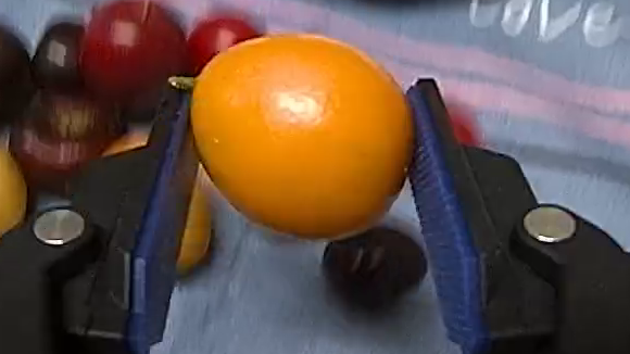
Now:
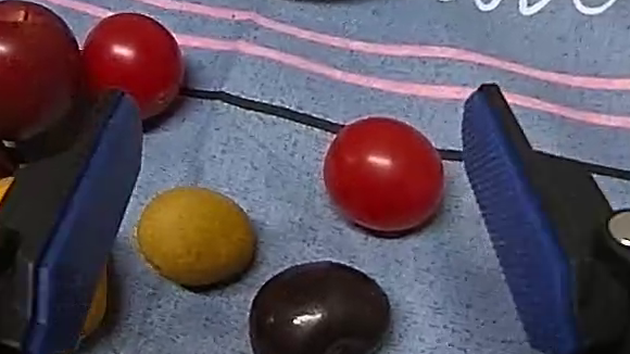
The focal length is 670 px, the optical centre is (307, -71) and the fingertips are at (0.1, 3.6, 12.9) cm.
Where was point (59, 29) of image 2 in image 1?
[169, 16]
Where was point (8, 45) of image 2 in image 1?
[132, 26]
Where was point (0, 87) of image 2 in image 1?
[125, 63]
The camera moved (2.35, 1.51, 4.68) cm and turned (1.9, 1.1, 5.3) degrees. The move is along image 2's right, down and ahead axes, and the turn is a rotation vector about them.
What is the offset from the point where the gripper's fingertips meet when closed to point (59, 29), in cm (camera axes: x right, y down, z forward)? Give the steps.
Match in image 1: (169, 16)
Lens distortion: too large to triangulate
Depth ≈ 17.5 cm
Right of the camera ≈ -6.9 cm
Down from the camera ≈ 2.8 cm
Offset = (right, down, depth) - fingertips = (-6.9, 2.8, 17.5) - (0.1, 3.6, 12.9) = (-7.0, -0.8, 4.6) cm
Would closing now pinch that exact spot? no
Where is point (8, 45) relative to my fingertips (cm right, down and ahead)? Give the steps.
Match in image 1: (132, 26)
Lens distortion: too large to triangulate
Depth ≈ 16.2 cm
Right of the camera ≈ -7.9 cm
Down from the camera ≈ 3.0 cm
Offset = (right, down, depth) - fingertips = (-7.9, 3.0, 16.2) - (0.1, 3.6, 12.9) = (-8.0, -0.6, 3.3) cm
Would closing now pinch that exact spot? no
